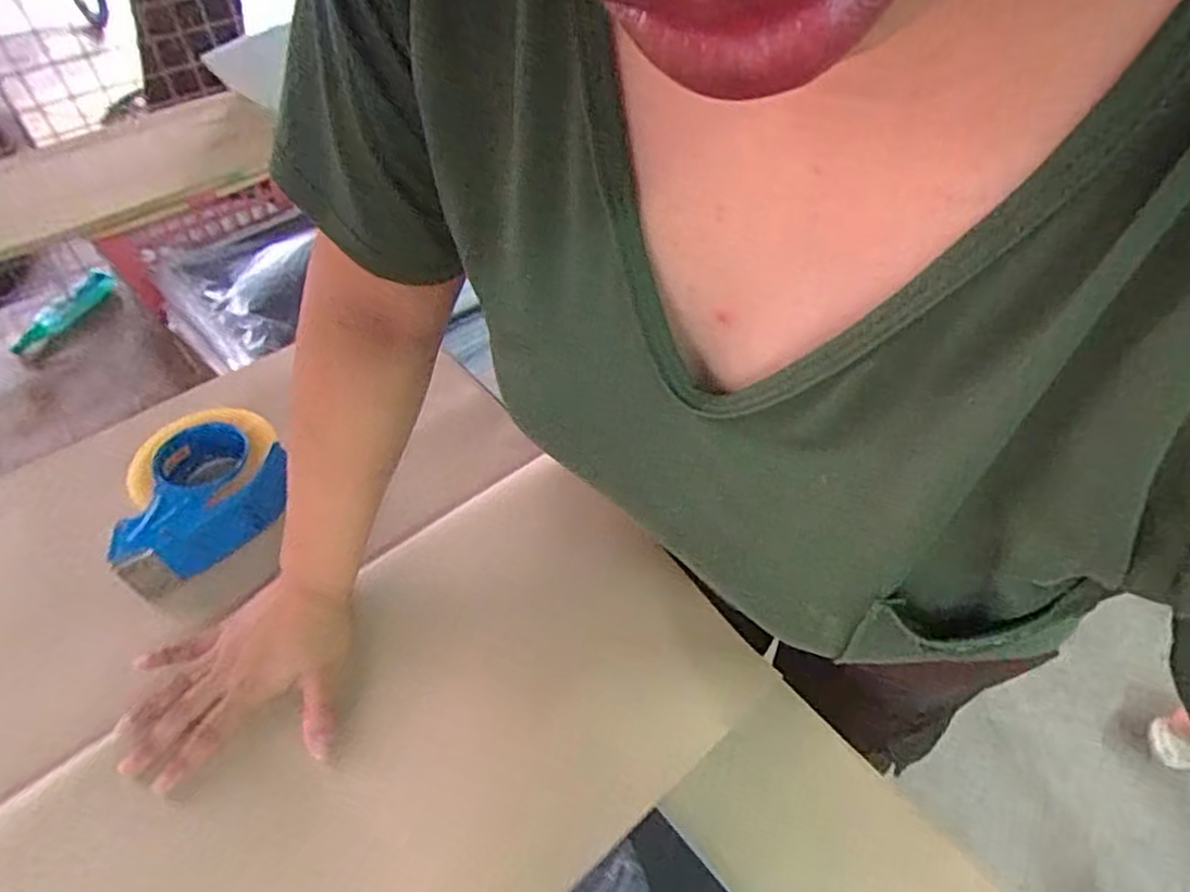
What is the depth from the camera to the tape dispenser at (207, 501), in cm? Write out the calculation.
Edge pixels: (199, 411), (199, 618)
Actual size across the line of sight ≈ 19.2 cm
Size in pixels = 618 - 411 = 207 px
Focal length ≈ 700 px
Depth = focal length × actual size / size in pixels = 700 × 19.2 / 207 = 64.9 cm
